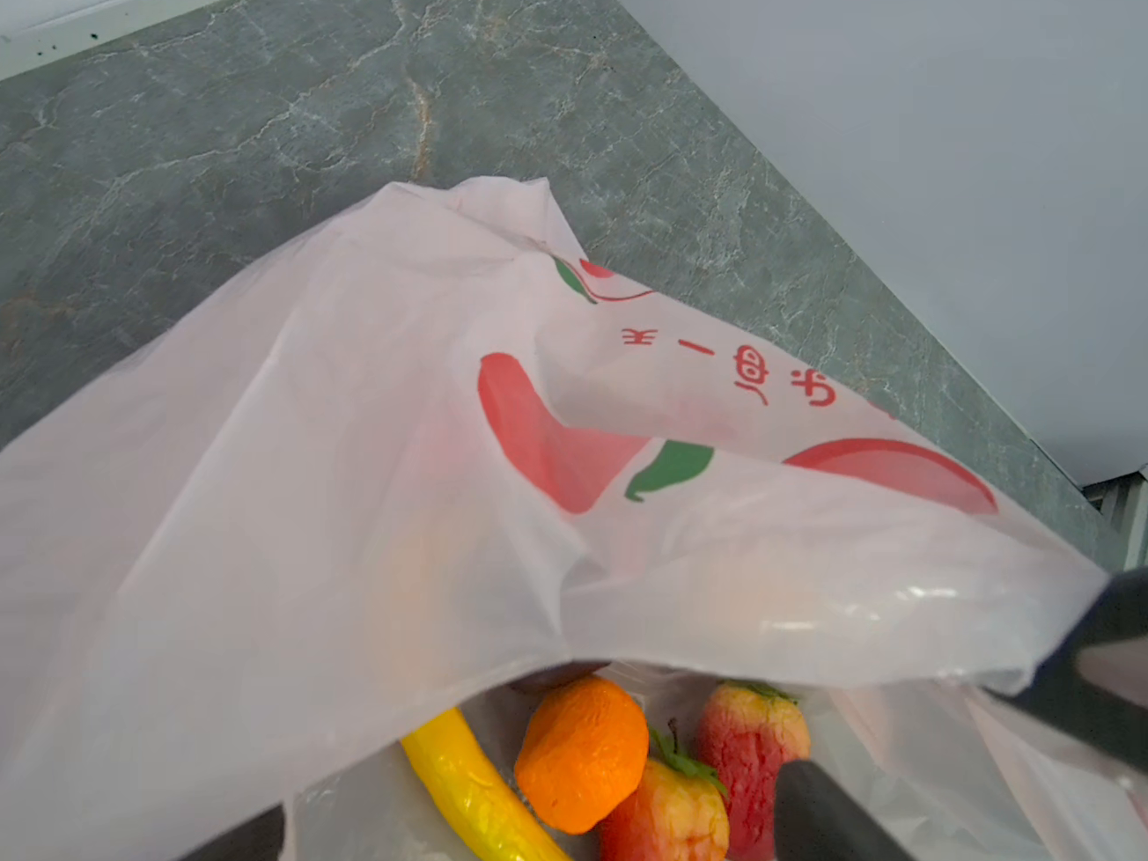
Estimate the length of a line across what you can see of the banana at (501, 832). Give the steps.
Real span ~ 2.7 cm
Opposite edges: (474, 854), (530, 811)
Span in the image = sqrt((530 - 474)**2 + (854 - 811)**2) = 71 px
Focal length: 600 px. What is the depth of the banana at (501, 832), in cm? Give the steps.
Distance = focal length * real span / span in the image = 600 * 2.7 / 71 = 22.8 cm
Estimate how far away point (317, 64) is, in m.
0.368
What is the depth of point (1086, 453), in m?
0.499
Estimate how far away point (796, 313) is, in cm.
43.4
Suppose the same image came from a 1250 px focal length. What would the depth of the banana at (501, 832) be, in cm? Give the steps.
Distance = focal length * real span / span in the image = 1250 * 2.7 / 71 = 47.5 cm
